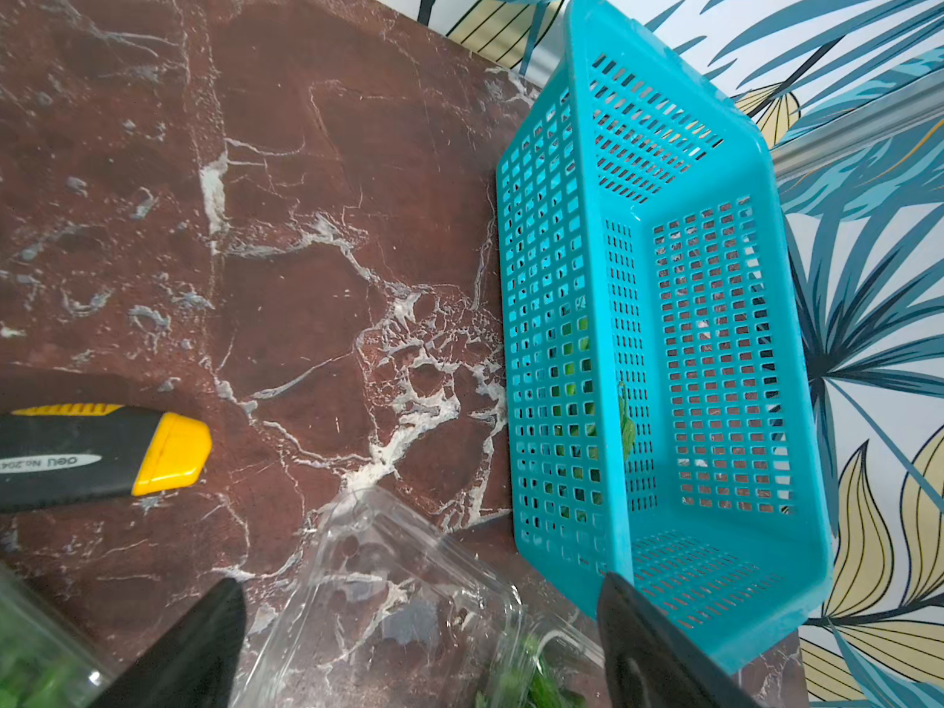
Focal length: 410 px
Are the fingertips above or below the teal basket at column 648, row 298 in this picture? below
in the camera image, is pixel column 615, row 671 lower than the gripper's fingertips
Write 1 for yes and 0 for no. 1
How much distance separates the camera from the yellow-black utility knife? 6 inches
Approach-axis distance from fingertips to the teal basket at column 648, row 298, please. 13 inches
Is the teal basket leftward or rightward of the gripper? right
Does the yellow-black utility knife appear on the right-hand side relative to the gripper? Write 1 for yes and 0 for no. 0
